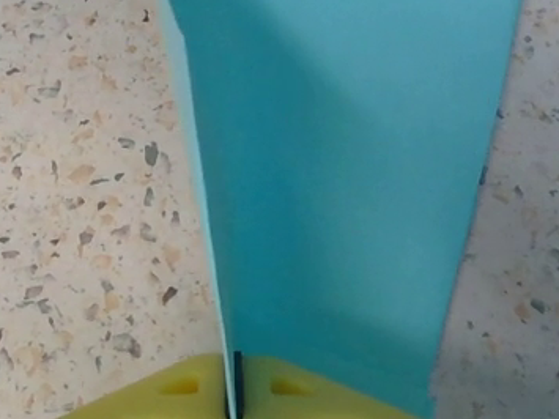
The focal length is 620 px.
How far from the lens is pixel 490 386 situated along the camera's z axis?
0.12 metres

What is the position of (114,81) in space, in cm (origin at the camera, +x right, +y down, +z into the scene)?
(-3.6, -2.8, 13.1)

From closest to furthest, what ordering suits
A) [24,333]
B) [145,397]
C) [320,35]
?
[145,397], [24,333], [320,35]

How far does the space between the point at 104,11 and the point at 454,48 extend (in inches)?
3.15

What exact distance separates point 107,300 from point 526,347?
8.0 cm

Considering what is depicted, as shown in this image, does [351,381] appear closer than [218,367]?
No

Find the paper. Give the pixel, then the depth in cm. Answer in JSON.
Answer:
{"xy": [351, 139], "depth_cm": 13.0}

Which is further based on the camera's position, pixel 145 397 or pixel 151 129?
pixel 151 129

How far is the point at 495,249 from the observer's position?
12.8 cm

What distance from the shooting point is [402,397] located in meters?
0.12

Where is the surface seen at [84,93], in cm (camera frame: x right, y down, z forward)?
(-4.3, -2.5, 13.0)

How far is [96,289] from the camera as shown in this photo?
0.12 m

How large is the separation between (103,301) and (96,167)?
0.03m

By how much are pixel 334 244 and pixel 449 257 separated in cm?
2.3

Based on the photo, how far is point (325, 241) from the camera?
4.86 inches

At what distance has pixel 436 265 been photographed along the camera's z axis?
0.12 meters

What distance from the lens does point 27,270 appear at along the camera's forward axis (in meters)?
0.12

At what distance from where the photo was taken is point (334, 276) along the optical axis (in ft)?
0.40
